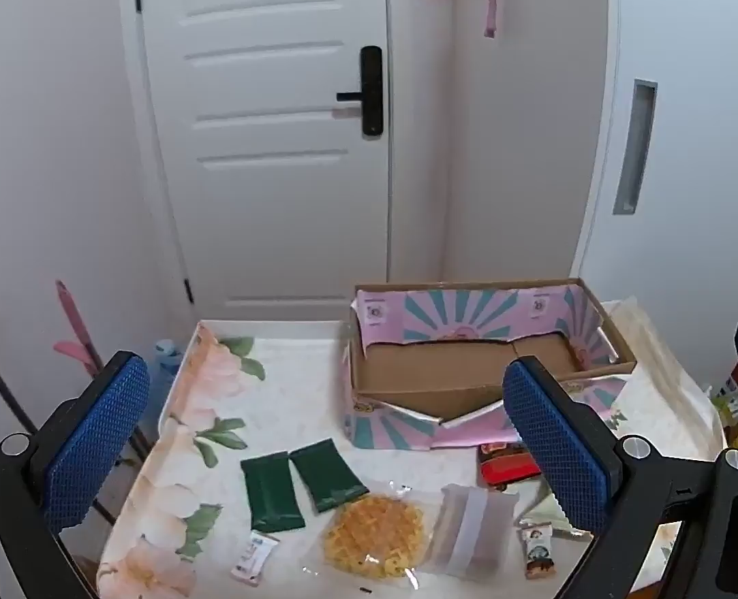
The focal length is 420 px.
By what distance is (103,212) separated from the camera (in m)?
0.967

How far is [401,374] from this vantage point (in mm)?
530

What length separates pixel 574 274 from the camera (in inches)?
23.12

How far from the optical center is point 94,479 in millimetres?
74

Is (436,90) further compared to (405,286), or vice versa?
(436,90)

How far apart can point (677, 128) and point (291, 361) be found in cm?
65.1

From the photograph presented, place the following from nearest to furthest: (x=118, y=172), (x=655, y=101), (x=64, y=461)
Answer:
(x=64, y=461), (x=655, y=101), (x=118, y=172)

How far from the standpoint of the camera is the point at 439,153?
124.4cm

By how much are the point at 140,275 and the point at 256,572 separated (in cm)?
114.6

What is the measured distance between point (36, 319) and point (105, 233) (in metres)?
0.374

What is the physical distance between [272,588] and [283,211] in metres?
1.175

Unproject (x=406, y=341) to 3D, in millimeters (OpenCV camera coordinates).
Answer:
(50, 56, 561)

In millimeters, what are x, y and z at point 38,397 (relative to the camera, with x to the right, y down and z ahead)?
(-701, 248, 688)

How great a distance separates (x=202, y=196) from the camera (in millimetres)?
1271

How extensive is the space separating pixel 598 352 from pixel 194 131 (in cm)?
121.3

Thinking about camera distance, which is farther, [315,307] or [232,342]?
[315,307]

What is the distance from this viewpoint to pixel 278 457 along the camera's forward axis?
16.97 inches

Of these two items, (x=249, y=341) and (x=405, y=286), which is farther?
(x=249, y=341)

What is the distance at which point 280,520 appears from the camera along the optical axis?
0.365m

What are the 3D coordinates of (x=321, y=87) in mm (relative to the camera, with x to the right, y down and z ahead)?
(-131, -610, 1098)

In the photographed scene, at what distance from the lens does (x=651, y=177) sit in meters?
0.502

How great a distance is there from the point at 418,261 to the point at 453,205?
10.86 inches

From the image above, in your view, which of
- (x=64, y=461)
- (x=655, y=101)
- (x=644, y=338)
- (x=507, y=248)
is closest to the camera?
(x=64, y=461)
